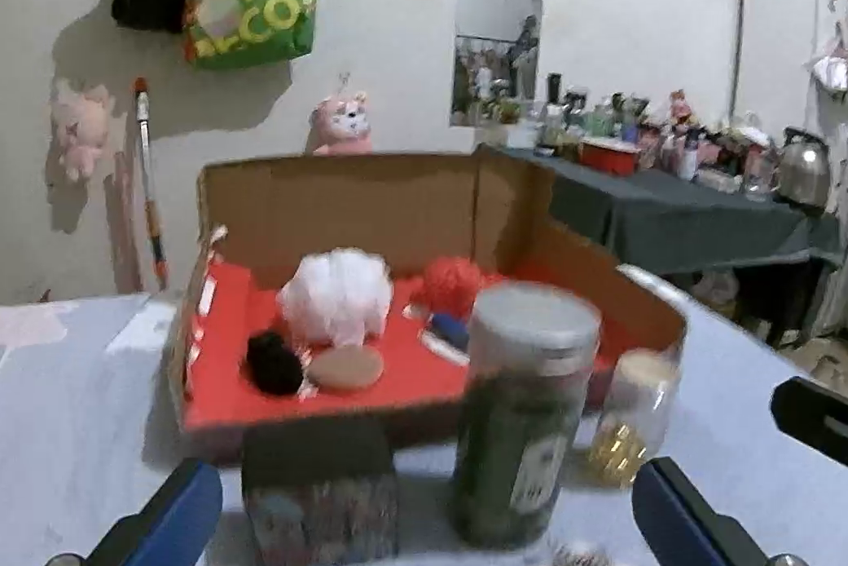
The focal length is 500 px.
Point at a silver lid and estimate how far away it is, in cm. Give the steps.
Pixel: (536, 313)
Edges: (474, 304), (599, 330)
Apparent span = √((599 - 474)² + (330 - 304)²) = 128 px
True span ≈ 5.4 cm
Depth = focal length · true span / apparent span = 500 · 5.4 / 128 = 21.1 cm
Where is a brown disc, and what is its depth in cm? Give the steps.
Pixel: (346, 369)
Edges: (307, 376), (383, 361)
Apparent span = √((383 - 307)² + (376 - 361)²) = 77 px
True span ≈ 5.8 cm
Depth = focal length · true span / apparent span = 500 · 5.8 / 77 = 37.7 cm
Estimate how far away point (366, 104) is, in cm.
135.4
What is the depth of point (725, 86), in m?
1.708
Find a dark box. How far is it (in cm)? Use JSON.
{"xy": [318, 496], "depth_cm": 19.9}
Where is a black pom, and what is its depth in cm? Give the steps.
Pixel: (273, 365)
Edges: (274, 329), (274, 396)
Apparent span = 396 - 329 = 67 px
True span ≈ 4.7 cm
Depth = focal length · true span / apparent span = 500 · 4.7 / 67 = 35.1 cm
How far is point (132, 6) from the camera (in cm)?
89.1
